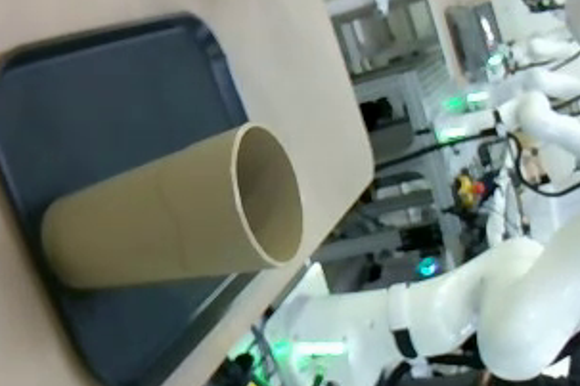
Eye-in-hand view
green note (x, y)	Can't see any green note
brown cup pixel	(177, 220)
